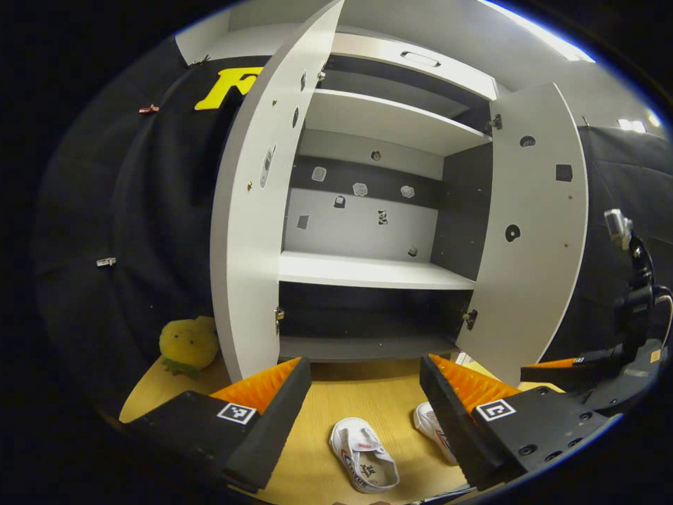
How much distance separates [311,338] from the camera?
481 mm

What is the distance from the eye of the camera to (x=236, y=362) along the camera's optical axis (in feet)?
0.562

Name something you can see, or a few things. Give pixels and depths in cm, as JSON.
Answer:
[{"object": "plush toy", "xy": [188, 345], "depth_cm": 42.9}]

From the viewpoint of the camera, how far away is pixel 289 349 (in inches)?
16.85

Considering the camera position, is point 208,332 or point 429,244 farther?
point 429,244

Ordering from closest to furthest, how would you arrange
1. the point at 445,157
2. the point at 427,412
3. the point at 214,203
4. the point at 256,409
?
1. the point at 256,409
2. the point at 214,203
3. the point at 427,412
4. the point at 445,157

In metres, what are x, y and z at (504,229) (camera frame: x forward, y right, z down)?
(0.382, 0.358, -0.059)

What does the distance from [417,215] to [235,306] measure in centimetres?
65.6

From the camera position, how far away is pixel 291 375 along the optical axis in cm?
11.8

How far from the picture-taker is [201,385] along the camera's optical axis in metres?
0.367

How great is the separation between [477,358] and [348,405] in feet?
1.036

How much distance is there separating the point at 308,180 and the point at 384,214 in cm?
26.4

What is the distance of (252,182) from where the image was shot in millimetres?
181

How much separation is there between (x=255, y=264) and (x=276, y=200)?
0.396 ft

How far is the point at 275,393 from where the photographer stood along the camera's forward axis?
0.311 ft

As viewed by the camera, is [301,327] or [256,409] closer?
[256,409]

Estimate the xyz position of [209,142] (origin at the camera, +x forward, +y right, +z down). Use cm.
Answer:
(64.0, -48.3, -45.4)

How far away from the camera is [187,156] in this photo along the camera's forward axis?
2.064ft
